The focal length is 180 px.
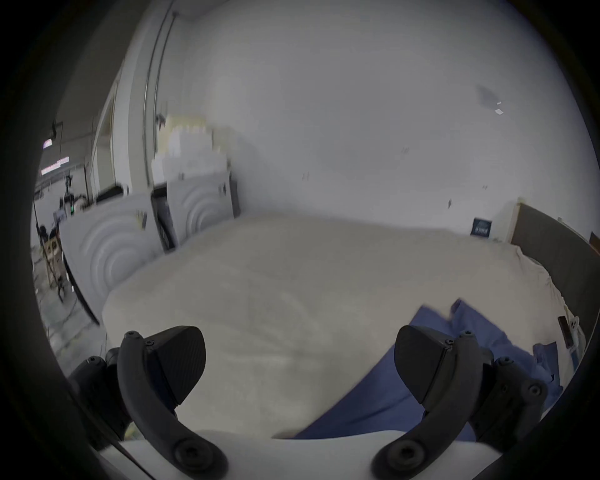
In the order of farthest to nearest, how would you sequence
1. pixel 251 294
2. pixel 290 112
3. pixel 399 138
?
pixel 290 112, pixel 399 138, pixel 251 294

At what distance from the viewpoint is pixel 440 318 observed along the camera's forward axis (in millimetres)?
364

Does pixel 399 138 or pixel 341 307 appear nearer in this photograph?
pixel 341 307

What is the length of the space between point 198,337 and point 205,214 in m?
1.215

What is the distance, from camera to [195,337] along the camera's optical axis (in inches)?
2.81

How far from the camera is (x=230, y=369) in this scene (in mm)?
293

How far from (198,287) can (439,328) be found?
0.765 metres

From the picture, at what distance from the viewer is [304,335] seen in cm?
38.7

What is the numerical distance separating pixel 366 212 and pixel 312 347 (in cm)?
95.2

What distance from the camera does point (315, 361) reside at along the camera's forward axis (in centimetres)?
31.9

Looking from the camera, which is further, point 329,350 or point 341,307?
point 341,307

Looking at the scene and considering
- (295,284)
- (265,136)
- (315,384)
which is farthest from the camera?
(265,136)

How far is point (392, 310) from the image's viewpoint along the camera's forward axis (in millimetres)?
431

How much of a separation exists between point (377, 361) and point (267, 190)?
1.287 metres

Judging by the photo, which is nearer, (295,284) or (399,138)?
(295,284)

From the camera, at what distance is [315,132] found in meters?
1.029

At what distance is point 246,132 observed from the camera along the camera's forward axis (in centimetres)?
120.1

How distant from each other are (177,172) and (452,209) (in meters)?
1.754

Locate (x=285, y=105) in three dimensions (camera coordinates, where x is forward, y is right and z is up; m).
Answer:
(1.013, -0.111, 0.958)

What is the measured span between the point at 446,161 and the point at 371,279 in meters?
0.922

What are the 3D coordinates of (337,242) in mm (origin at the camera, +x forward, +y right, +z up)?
(873, 184, -11)

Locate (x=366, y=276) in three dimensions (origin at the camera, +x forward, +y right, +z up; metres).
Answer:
(0.593, 0.234, -0.128)

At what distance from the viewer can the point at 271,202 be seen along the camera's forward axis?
135.5cm
